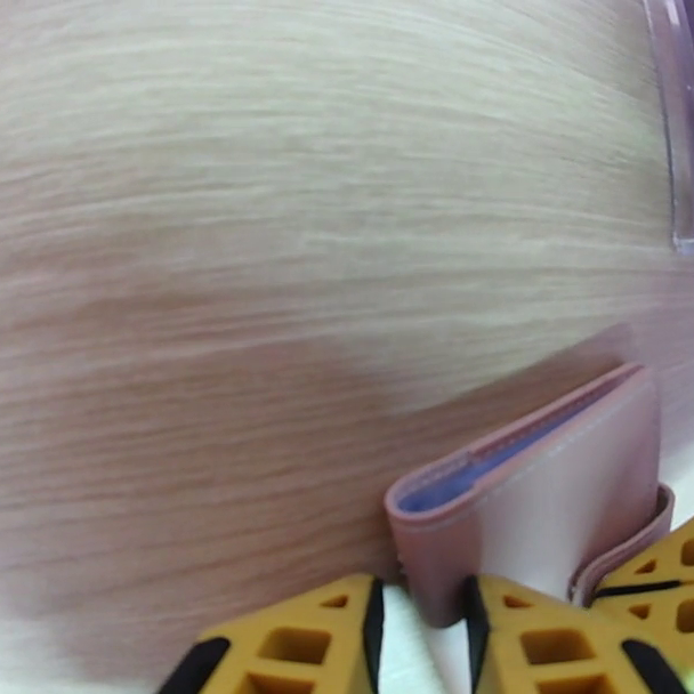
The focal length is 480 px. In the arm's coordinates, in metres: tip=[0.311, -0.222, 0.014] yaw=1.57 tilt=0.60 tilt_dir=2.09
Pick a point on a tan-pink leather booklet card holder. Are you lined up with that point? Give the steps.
Tan-pink leather booklet card holder: at (551, 500)
Going straight down, the gripper lands at: (428, 591)
Gap right in the image ≈ 0.027 m
Gap up in the image ≈ 0.017 m
Image right, in the arm's axes = (cos(yaw), sin(yaw)) = (cos(1.57), sin(1.57)) = (0.001, 1.000)
Image up, in the arm's axes = (-sin(yaw), cos(yaw)) = (-1.000, 0.001)
Move = gap right × image right + gap up × image up = 0.027 × (0.001, 1.000) + 0.017 × (-1.000, 0.001) = (-0.017, 0.027) m
Goal = tip + move = (0.311, -0.222) + (-0.017, 0.027) = (0.294, -0.195) m
Length of the move = √((-0.017)² + 0.027²) = 0.032 m
Lined up (within 0.02 m)? 0.032 ≥ 0.02, so no
